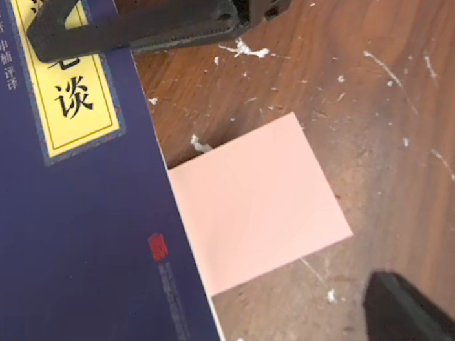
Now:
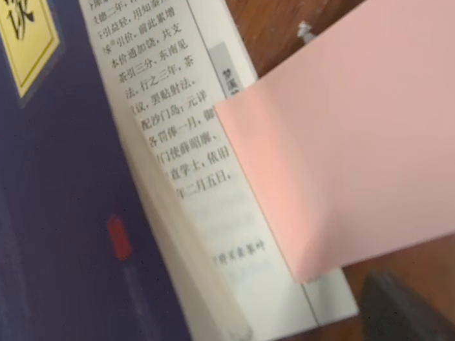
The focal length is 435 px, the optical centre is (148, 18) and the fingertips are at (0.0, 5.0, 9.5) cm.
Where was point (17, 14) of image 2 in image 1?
[70, 100]
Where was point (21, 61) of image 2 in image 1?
[62, 131]
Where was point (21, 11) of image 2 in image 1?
[78, 99]
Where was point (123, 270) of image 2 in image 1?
[157, 266]
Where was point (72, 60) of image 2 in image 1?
[129, 144]
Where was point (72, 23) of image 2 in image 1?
[139, 122]
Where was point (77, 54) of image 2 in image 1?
[138, 142]
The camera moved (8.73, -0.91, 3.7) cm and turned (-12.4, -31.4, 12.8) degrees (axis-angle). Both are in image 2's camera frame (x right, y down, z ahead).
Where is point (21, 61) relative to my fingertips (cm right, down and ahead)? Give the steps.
In image 1: (62, 131)
Lens distortion: small
Corrected for the turn = (62, 131) rotated by (12.4, 31.4, -12.8) degrees = (324, 25)
Disparity in x = 324 - 21 = 303 px
Pixels from centre = 324 - 148 = 176 px
Depth = (focal length * move right - pixels from centre * move ahead) / disparity = (435 * 8.73 - 176 * 3.7) / 303 = (3797.55 - 651.2) / 303 = 3146.35 / 303 = 10.4 cm
Right of the camera = (x - centre x) * depth / focal length = (21 - 148) * 10.4 / 435 = -3.0 cm
Down from the camera = (y - centre y) * depth / focal length = (61 - 18) * 10.4 / 435 = 1.0 cm
Offset = (right, down, depth) - fingertips = (-3.0, 1.0, 10.4) - (0.0, 5.0, 9.5) = (-3.0, -4.0, 0.9) cm
Between the fingers? no
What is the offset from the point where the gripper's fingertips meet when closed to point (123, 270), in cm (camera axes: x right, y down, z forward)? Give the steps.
In image 1: (157, 266)
Lens distortion: small
Corrected for the turn = (157, 266) rotated by (12.4, 31.4, -12.8) degrees = (465, 152)
Disparity in x = 465 - 123 = 342 px
Pixels from centre = 465 - 148 = 317 px
Depth = (focal length * move right - pixels from centre * move ahead) / disparity = (435 * 8.73 - 317 * 3.7) / 342 = (3797.55 - 1172.9) / 342 = 2624.65 / 342 = 7.7 cm
Right of the camera ~ -0.4 cm
Down from the camera ~ 4.2 cm
Offset = (right, down, depth) - fingertips = (-0.4, 4.2, 7.7) - (0.0, 5.0, 9.5) = (-0.4, -0.8, -1.8) cm
Between the fingers? maybe
